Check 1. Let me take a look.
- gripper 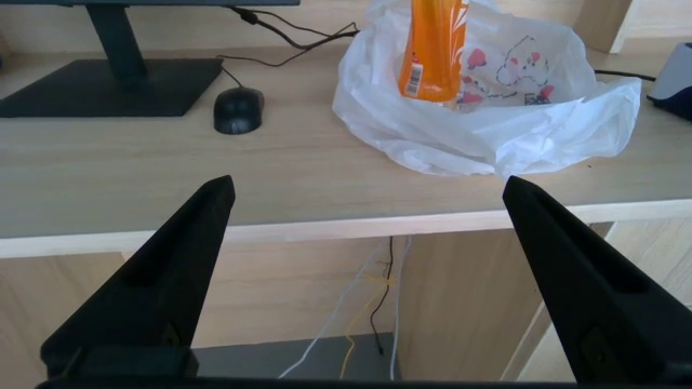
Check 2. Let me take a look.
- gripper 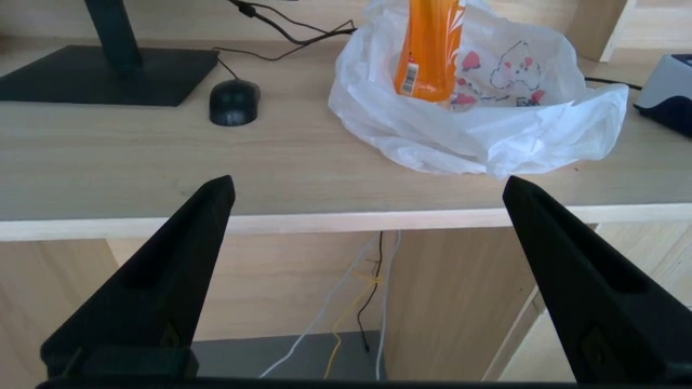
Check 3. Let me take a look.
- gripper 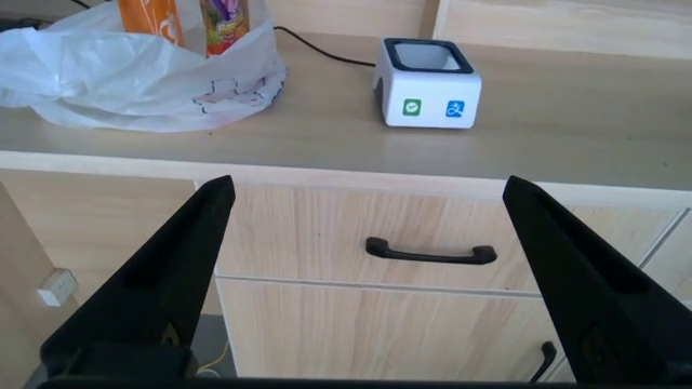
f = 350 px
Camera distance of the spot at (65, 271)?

106.0 cm.

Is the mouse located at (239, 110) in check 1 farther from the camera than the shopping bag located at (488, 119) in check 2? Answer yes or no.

Yes.

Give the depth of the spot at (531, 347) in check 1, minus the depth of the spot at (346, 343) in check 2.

-70.8 cm.

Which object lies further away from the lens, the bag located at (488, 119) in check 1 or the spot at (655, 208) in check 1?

The spot at (655, 208) in check 1.

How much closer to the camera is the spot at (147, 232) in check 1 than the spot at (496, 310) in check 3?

17.2 cm.

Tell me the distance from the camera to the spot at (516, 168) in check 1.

23.3 cm.

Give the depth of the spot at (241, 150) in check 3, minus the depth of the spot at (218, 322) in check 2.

-76.9 cm.

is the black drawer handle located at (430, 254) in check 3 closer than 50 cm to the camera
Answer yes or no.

Yes.

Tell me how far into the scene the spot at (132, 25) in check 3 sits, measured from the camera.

40.5 cm.

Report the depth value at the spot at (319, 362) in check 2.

109.3 cm.

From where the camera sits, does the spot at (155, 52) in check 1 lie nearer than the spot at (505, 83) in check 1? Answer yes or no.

No.

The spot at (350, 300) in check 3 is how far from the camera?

42.1 cm.

